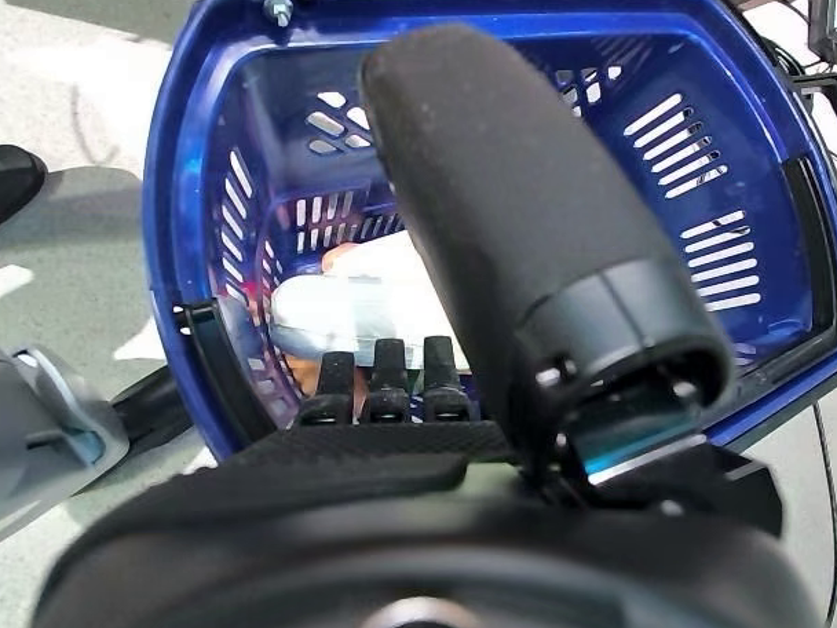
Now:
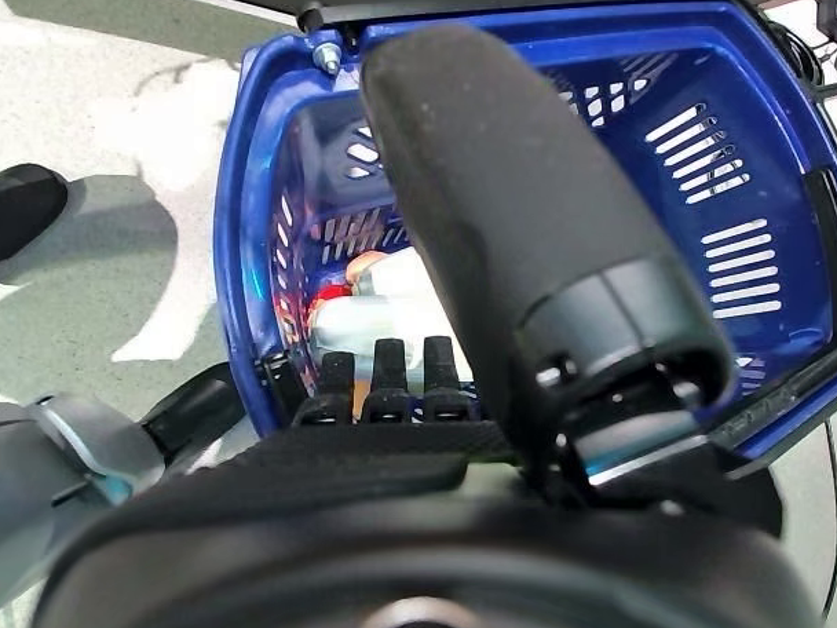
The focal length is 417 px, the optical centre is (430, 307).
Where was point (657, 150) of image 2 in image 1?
[636, 144]
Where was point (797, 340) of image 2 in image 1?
[776, 332]
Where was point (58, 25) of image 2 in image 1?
[49, 15]
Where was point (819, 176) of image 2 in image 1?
[797, 165]
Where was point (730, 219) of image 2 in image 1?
[708, 212]
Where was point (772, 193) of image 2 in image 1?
[750, 184]
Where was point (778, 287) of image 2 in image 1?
[757, 279]
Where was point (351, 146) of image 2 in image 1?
[312, 115]
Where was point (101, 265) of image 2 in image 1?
[73, 248]
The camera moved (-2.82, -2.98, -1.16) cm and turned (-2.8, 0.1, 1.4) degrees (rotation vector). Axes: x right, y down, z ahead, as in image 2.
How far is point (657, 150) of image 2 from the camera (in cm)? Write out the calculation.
In image 1: (636, 144)
Lens distortion: small
Corrected for the turn = (636, 144) rotated by (2.8, -0.1, -1.4) degrees = (635, 115)
Shift in y = 115 - 150 = -35 px
Pixels from centre = 115 - 307 = -192 px
Depth = (focal length · move down - pixels from centre · move ahead) / shift = (417 · (-2.98) - (-192) · (-1.16)) / (-35) = (-1242.66 - 222.72) / (-35) = -1465.38 / (-35) = 41.9 cm
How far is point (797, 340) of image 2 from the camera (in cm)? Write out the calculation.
In image 1: (776, 332)
Lens distortion: small
Corrected for the turn = (776, 332) rotated by (2.8, -0.1, -1.4) degrees = (775, 303)
Shift in y = 303 - 340 = -37 px
Pixels from centre = 303 - 307 = -4 px
Depth = (focal length · move down - pixels from centre · move ahead) / shift = (417 · (-2.98) - (-4) · (-1.16)) / (-37) = (-1242.66 - 4.64) / (-37) = -1247.3 / (-37) = 33.7 cm
